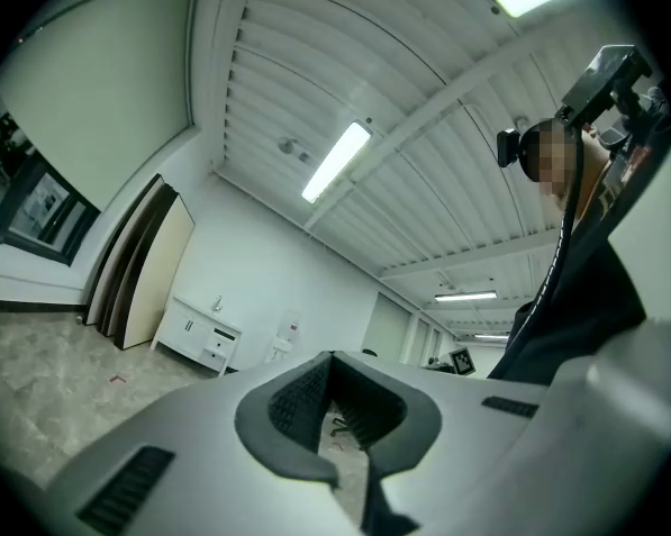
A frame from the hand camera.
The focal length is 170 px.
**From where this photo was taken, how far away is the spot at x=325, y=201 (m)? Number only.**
2.289

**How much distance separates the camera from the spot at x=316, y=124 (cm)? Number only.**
152.2

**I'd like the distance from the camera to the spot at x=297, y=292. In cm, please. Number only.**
301.3

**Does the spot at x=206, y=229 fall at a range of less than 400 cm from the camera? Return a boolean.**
true

